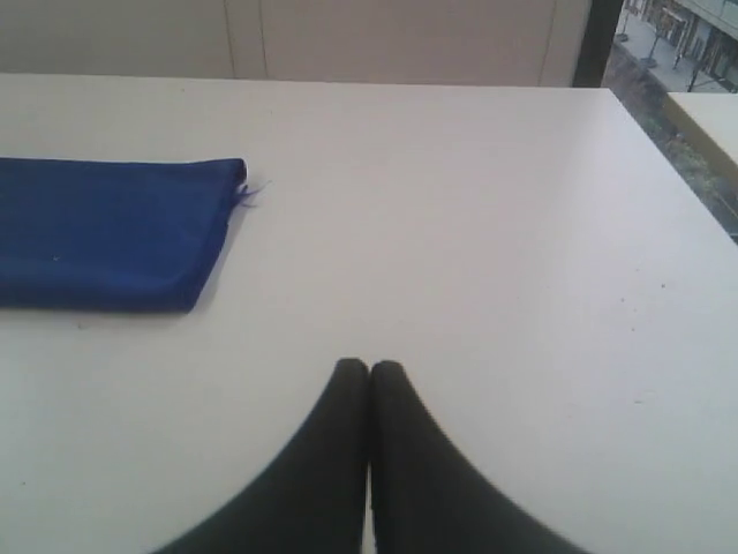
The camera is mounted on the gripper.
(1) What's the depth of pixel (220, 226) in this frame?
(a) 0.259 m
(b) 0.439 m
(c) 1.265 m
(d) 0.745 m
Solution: b
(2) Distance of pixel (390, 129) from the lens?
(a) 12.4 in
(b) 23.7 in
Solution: b
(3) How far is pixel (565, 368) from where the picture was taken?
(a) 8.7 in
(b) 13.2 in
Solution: b
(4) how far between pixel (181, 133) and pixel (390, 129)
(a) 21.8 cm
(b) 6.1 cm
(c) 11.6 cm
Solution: a
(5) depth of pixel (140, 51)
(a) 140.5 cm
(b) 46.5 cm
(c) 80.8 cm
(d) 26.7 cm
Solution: c
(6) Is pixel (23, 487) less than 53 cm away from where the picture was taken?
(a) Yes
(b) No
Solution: a
